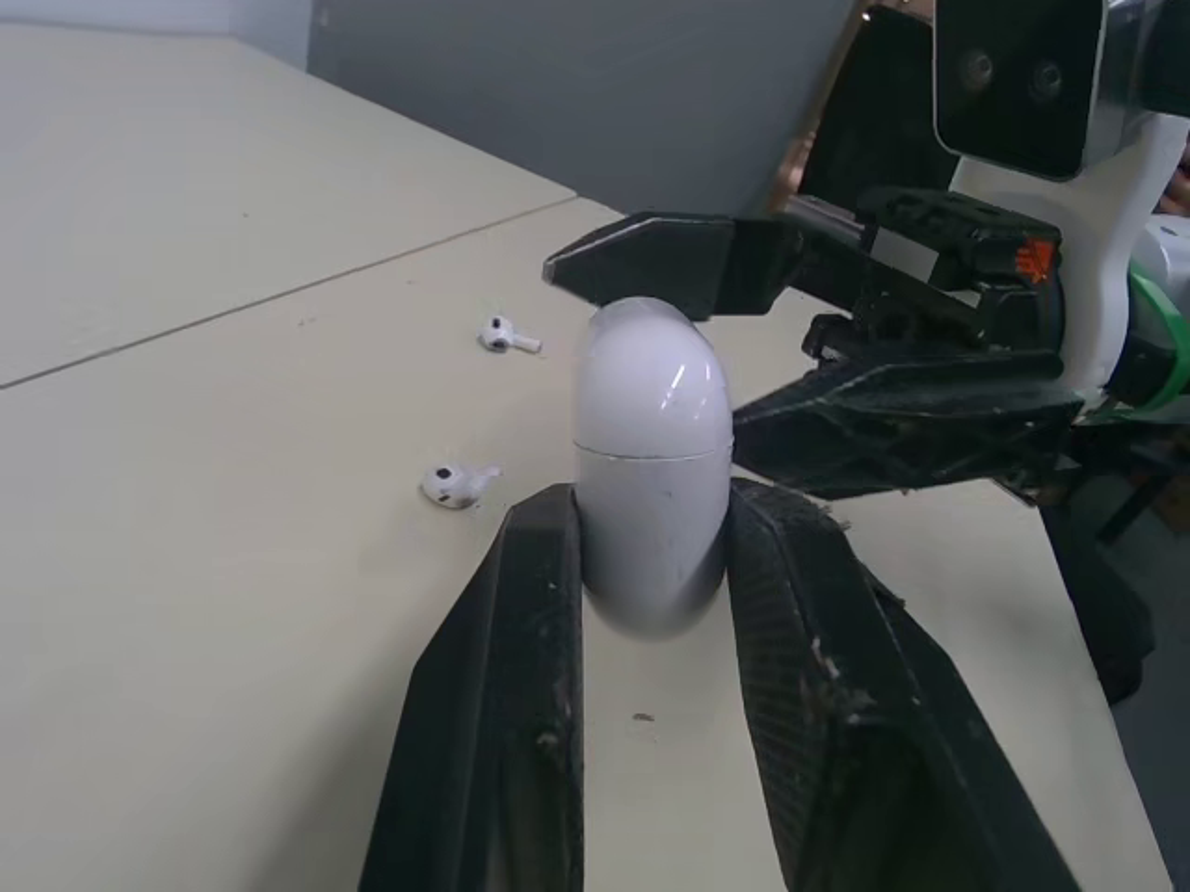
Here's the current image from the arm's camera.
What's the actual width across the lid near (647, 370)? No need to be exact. Around 2 cm, I'd say.
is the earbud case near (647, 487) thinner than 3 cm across Yes
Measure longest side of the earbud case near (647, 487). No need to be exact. It comes to about 4 cm.
